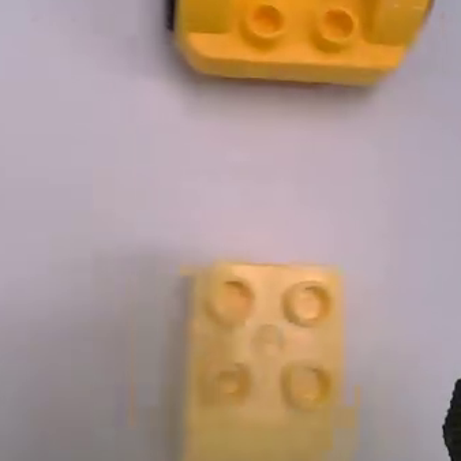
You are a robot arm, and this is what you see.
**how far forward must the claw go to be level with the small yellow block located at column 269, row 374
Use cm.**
1.2 cm more.

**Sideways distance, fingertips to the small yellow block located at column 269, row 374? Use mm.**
I'd say 15 mm to the right.

